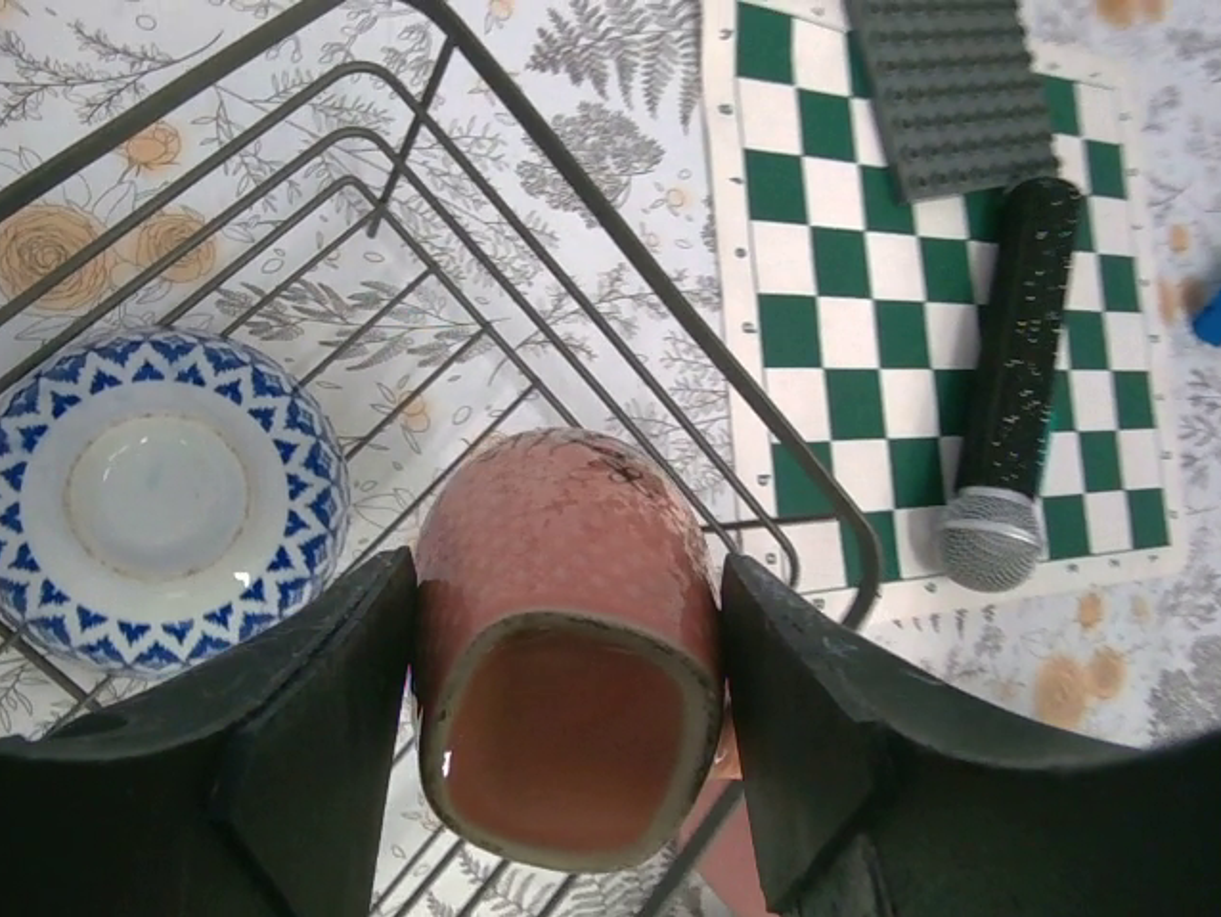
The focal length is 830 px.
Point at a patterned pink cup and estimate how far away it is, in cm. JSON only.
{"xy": [567, 670], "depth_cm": 12.9}
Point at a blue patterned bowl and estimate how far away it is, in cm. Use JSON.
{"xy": [155, 477], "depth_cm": 22.6}
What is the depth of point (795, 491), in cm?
40.4
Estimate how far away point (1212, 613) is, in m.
0.53
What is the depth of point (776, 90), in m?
0.42
